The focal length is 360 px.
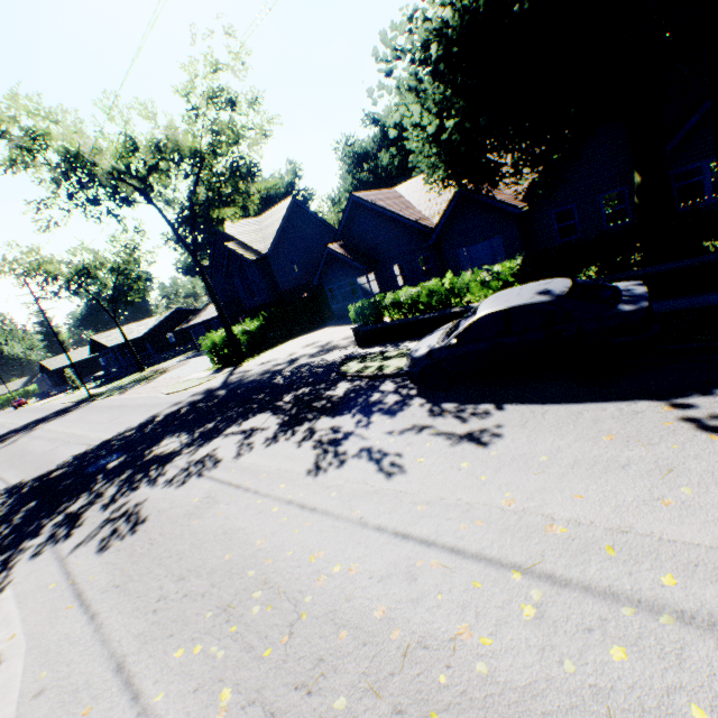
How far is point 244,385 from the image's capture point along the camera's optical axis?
1619 centimetres

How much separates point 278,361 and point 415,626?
1658 centimetres

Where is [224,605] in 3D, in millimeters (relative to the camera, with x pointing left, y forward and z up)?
(1619, 4336, -2974)

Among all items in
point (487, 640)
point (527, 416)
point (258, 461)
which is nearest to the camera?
point (487, 640)

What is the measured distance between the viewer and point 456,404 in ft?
24.0

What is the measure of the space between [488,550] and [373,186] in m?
61.2

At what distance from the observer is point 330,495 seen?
18.9 ft

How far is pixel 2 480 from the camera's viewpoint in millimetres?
14867

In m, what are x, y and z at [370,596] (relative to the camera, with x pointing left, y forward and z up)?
(-0.12, 3.77, -2.49)

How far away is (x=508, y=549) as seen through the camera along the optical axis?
3742mm

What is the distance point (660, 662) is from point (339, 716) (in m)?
2.38

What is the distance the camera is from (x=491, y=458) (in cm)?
527

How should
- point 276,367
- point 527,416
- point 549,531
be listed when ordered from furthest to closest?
point 276,367 → point 527,416 → point 549,531

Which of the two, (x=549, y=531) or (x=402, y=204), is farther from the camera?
(x=402, y=204)

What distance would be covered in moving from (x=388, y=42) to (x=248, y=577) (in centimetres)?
1163

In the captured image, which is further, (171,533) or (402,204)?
(402,204)

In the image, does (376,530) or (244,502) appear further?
(244,502)

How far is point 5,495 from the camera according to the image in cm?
1260

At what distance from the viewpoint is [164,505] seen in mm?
7508

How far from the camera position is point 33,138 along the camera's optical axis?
59.8 feet

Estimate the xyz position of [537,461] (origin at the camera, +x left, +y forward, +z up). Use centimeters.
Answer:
(-242, 486, -139)

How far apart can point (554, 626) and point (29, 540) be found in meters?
10.7

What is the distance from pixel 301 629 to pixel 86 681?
2563mm
